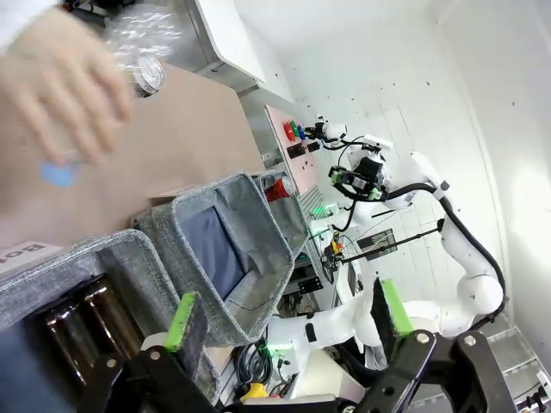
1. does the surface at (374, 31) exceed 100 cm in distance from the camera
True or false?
true
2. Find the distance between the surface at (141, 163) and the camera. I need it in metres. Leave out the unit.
0.460
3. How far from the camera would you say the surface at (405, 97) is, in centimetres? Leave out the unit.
289.8
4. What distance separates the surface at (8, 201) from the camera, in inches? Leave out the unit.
9.1
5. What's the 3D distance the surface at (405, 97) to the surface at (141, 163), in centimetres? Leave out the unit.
309.5
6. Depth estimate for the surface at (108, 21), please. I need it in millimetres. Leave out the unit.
1655
